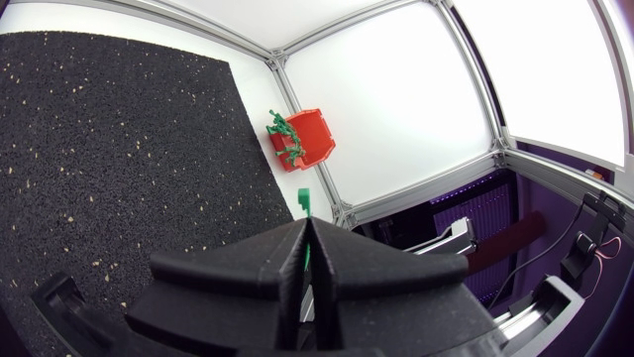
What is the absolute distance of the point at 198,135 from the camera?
35.1 cm

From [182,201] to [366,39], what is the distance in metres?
0.823

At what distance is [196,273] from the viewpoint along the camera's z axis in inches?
1.45

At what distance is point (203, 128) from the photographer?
1.207 ft

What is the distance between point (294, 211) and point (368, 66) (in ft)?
1.941

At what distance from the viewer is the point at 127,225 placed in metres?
0.183

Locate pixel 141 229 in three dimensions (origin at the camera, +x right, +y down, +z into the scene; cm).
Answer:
(-19.2, 7.8, 19.8)

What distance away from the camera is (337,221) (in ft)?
2.762

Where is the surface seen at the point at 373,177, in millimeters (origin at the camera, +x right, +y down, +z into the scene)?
(262, 60, 862)

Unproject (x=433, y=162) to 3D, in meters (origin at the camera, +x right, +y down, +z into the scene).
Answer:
(0.492, 0.001, 0.783)

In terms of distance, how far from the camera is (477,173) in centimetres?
70.3

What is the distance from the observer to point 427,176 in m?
0.799

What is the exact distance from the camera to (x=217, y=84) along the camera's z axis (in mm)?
450

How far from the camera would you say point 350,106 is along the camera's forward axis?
2.738ft

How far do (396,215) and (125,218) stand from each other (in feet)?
6.885

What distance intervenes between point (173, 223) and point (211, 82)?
312mm

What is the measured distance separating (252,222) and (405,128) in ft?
2.168

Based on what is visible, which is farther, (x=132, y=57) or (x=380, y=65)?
(x=380, y=65)

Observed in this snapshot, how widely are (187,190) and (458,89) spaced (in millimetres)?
916

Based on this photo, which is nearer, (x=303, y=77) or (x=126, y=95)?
(x=126, y=95)

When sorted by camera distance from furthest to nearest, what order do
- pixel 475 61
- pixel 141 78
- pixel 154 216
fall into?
pixel 475 61
pixel 141 78
pixel 154 216

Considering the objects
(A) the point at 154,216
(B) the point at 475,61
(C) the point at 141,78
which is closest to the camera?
(A) the point at 154,216
